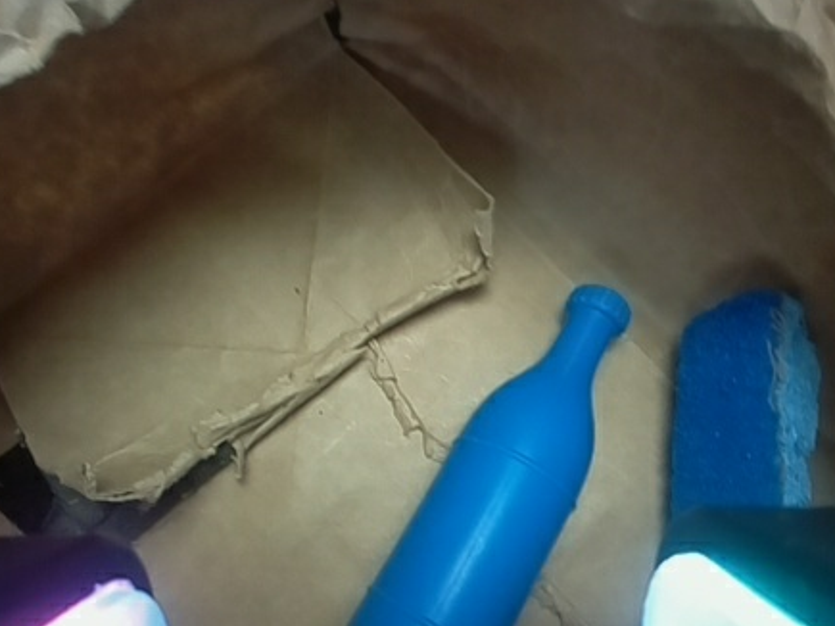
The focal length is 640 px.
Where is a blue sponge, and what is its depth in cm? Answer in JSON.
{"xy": [745, 371], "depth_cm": 15.0}
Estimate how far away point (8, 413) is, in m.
0.18
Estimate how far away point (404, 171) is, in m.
0.19
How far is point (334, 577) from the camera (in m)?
0.17
